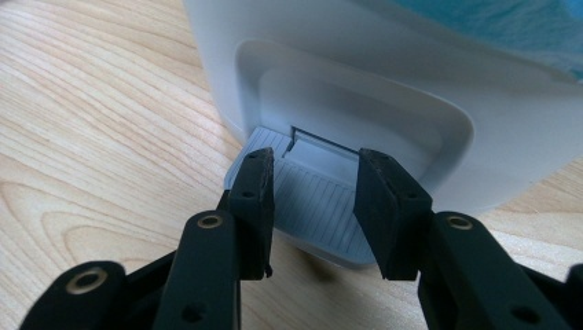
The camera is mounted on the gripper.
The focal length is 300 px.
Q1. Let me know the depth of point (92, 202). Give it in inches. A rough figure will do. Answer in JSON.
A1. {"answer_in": 5}

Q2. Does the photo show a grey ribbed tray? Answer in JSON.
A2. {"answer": true}

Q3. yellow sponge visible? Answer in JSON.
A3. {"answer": false}

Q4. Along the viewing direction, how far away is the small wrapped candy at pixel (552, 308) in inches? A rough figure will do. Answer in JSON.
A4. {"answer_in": null}

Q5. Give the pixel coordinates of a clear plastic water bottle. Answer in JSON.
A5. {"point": null}

